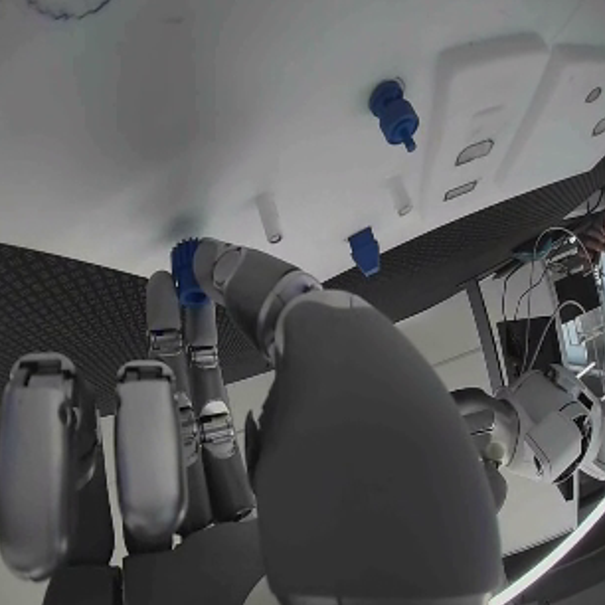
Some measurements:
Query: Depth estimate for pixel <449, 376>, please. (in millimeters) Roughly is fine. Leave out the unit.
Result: 1282
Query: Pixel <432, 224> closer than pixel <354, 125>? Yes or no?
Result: no
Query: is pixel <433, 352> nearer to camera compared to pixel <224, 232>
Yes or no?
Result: no
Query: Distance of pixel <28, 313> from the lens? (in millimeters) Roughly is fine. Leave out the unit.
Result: 109
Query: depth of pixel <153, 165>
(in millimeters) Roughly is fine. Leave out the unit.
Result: 85
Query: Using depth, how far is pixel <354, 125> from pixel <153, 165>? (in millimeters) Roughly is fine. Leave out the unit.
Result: 82
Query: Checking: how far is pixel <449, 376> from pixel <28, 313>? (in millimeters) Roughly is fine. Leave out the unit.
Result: 1534
